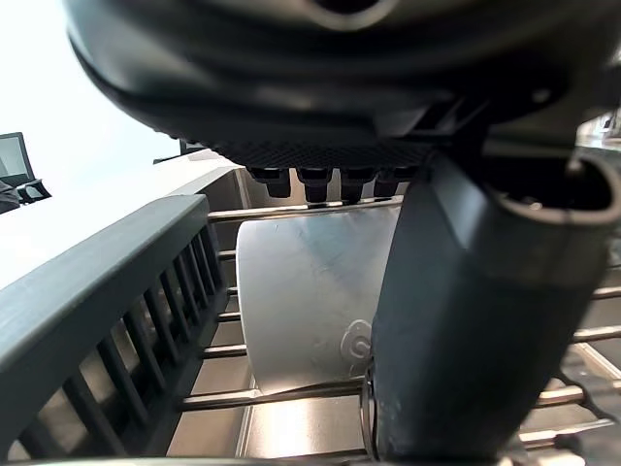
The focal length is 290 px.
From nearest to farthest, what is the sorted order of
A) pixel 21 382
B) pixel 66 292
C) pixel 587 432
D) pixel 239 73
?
1. pixel 239 73
2. pixel 21 382
3. pixel 66 292
4. pixel 587 432

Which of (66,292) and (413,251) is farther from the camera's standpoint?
(66,292)

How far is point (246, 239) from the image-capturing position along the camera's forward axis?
4.52 inches

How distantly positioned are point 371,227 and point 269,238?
0.040m

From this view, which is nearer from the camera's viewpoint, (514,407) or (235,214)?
(514,407)

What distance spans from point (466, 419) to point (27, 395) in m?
0.100

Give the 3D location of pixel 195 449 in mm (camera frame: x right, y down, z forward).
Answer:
(-59, 92, 131)

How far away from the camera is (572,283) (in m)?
0.046

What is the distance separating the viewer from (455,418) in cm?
6.4

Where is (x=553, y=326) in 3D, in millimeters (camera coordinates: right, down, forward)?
(39, 14, 50)

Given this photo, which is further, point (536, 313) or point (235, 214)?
point (235, 214)

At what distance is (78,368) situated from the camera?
8.3 cm

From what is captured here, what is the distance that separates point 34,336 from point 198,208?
11.2cm

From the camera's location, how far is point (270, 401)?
0.369 ft

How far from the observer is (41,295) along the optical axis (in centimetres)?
8.7

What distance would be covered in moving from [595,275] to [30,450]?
12.3 centimetres

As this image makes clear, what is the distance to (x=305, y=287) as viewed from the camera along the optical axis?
0.107m

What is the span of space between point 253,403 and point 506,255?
0.108 meters

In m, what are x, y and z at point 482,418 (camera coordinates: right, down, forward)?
(0.033, 0.037, 0.062)

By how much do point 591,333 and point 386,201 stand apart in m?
0.146

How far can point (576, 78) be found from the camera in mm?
44

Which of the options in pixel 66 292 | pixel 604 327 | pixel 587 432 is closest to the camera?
pixel 66 292

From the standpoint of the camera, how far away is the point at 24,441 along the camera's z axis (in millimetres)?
68
